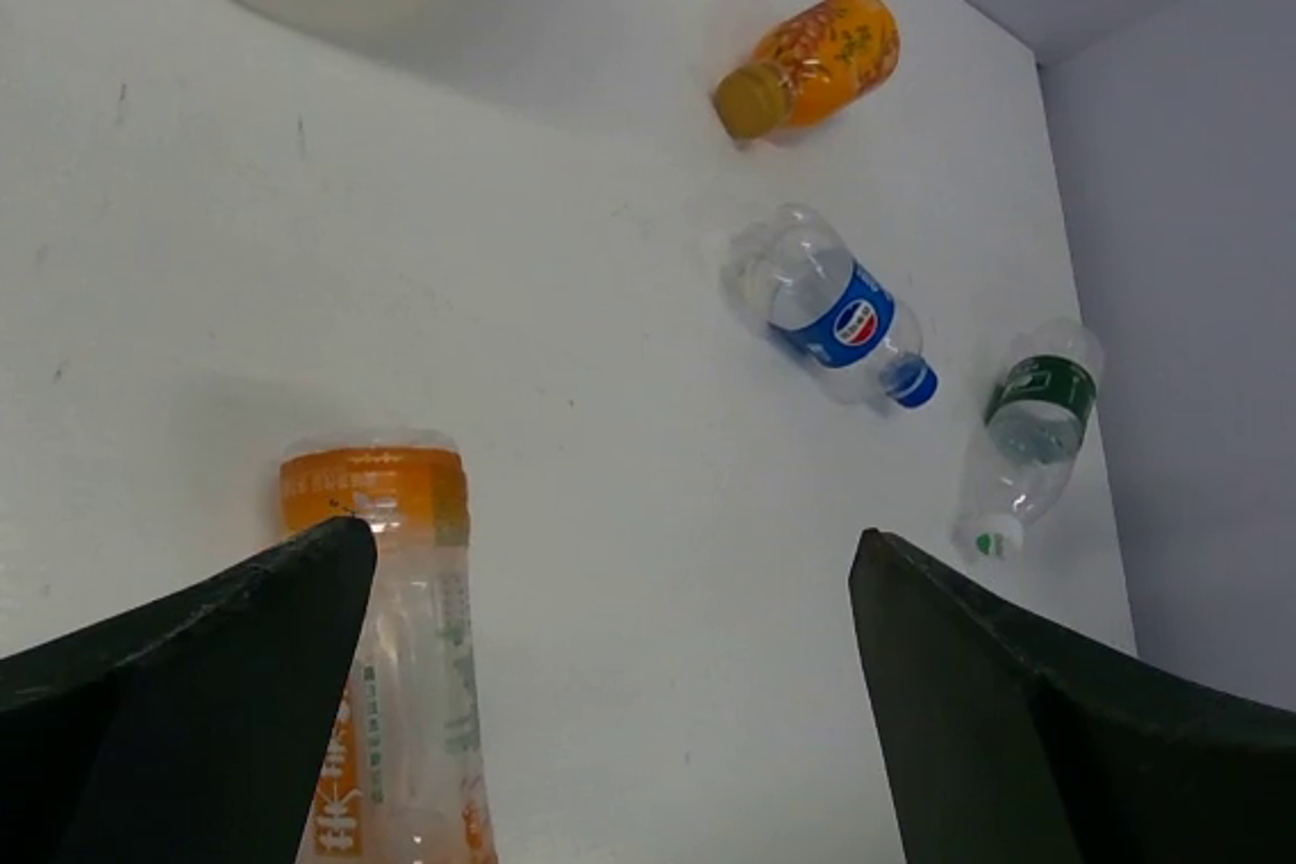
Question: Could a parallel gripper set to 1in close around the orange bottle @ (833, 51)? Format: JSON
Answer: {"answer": false}

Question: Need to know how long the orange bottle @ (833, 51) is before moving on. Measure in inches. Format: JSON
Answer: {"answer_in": 4.9}

